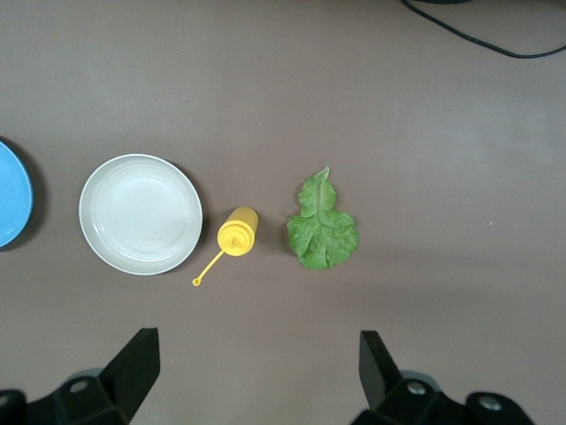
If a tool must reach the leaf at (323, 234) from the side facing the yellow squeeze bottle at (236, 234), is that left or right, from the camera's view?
left
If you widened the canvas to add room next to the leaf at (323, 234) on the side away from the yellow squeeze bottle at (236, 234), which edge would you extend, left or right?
right
